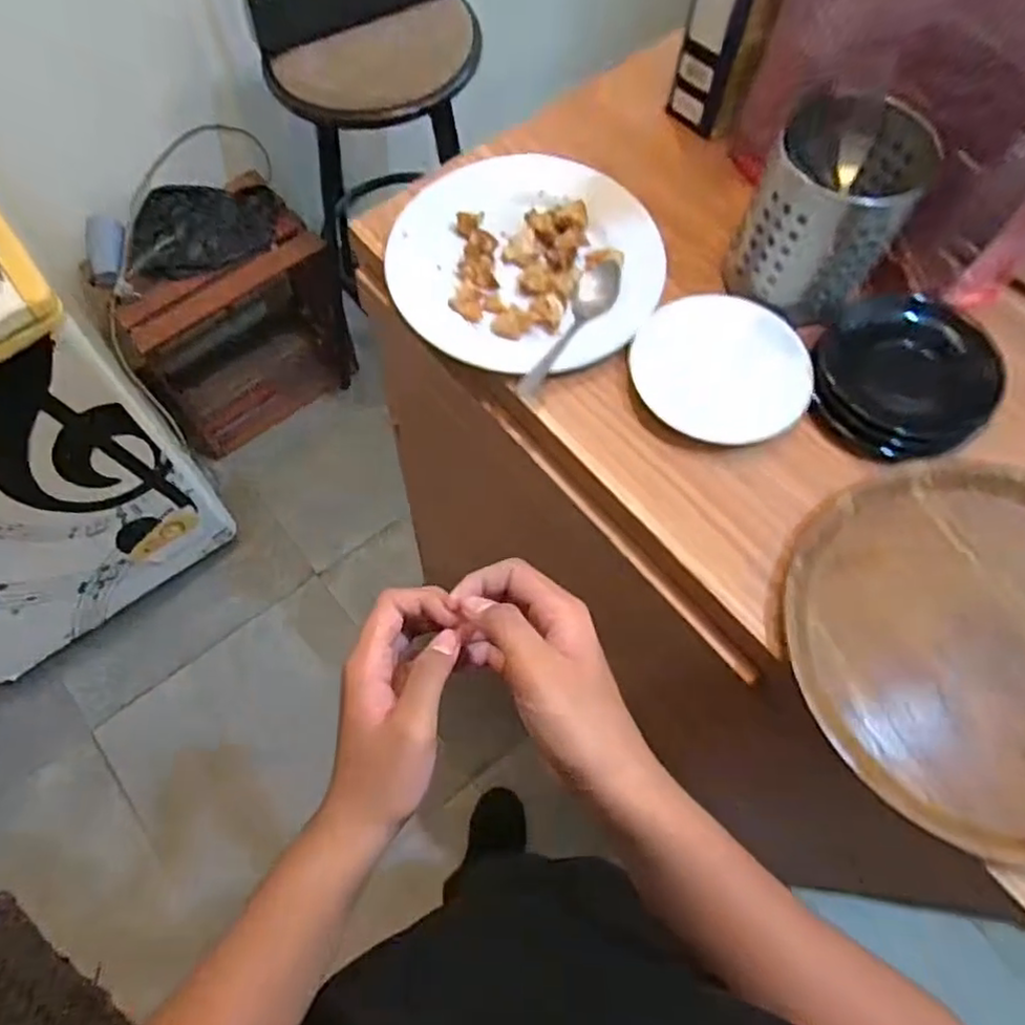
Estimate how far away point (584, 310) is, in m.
0.59
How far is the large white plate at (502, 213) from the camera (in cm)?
62.4
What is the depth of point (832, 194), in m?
0.51
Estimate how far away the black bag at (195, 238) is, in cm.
143.0
